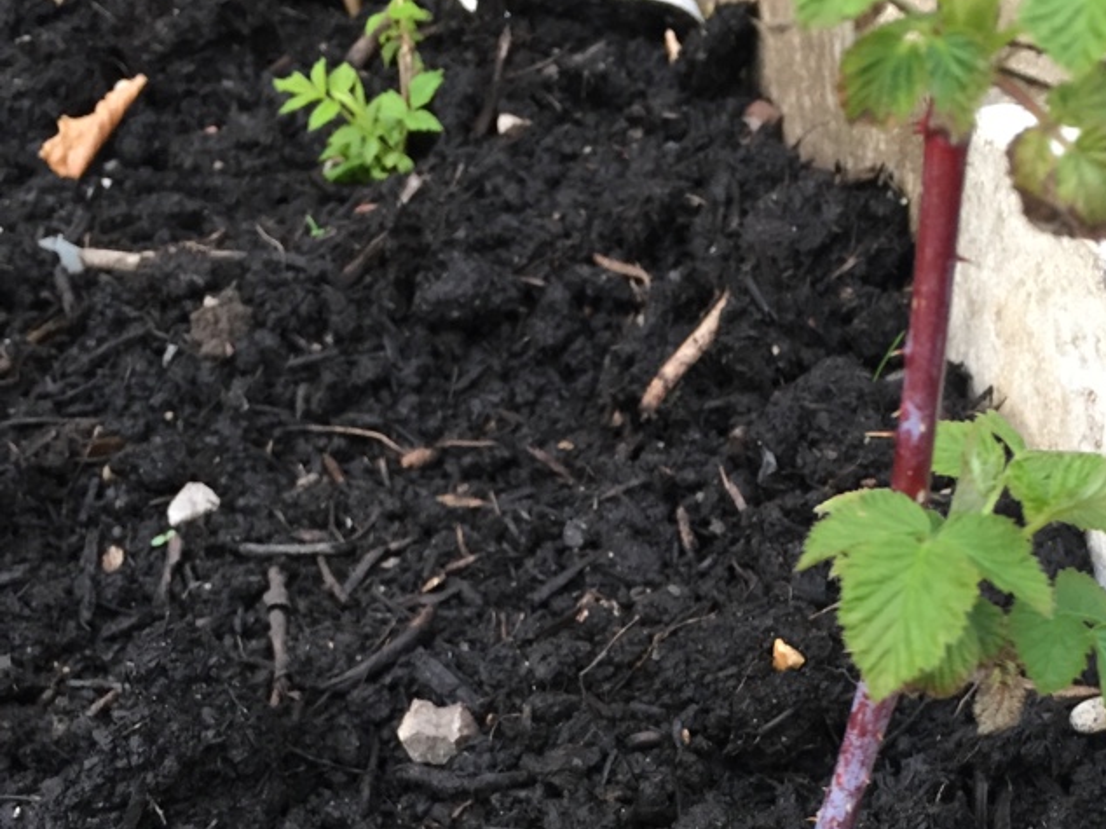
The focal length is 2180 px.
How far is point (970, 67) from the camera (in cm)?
51.3
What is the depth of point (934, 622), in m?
0.535
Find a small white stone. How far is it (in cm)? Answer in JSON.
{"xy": [435, 732], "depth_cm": 77.0}
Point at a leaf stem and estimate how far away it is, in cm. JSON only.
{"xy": [904, 477], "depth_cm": 58.7}
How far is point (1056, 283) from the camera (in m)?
0.781
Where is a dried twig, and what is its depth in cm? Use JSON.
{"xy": [682, 358], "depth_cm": 89.9}
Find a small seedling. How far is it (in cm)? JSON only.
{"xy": [393, 23], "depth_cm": 108.8}
